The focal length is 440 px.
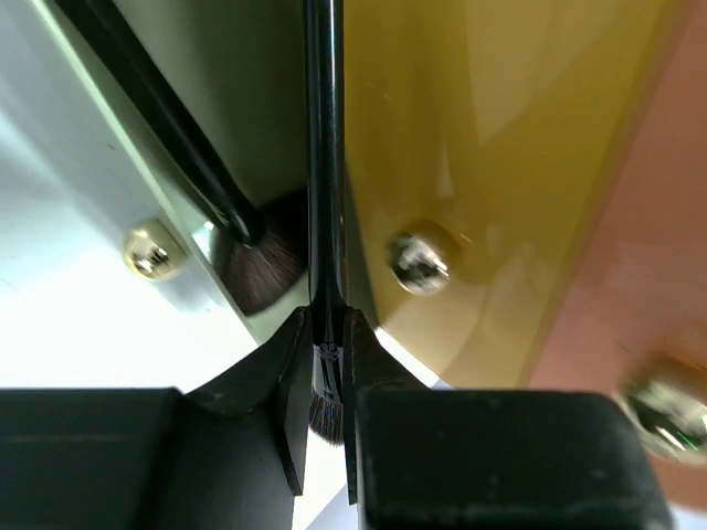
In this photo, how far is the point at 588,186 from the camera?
3.37 inches

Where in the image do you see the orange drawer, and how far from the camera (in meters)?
[652, 221], 0.081 meters

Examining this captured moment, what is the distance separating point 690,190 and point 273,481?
8.6 cm

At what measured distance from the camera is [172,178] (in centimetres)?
20.3

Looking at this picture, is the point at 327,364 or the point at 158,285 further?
the point at 158,285

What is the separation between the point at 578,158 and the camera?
0.273 feet

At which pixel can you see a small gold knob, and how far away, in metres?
[420,260], 0.134 metres

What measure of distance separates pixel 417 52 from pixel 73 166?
0.512ft

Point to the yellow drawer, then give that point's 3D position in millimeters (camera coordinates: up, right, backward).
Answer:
(497, 144), at (28, 34, -96)

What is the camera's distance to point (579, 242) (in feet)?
0.32

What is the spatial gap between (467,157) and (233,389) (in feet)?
0.25

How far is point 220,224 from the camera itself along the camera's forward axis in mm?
209

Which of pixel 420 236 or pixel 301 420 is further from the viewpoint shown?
pixel 420 236

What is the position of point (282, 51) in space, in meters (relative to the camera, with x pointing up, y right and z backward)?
(0.096, -0.028, -0.190)

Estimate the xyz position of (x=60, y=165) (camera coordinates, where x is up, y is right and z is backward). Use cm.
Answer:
(4.3, -11.8, -17.8)

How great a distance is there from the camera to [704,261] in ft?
0.26

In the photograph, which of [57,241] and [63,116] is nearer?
[63,116]

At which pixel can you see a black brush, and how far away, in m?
[323,166], 0.113 m

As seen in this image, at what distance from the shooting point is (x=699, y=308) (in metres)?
0.09

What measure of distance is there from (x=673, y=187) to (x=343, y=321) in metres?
0.09

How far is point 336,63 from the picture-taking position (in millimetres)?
102
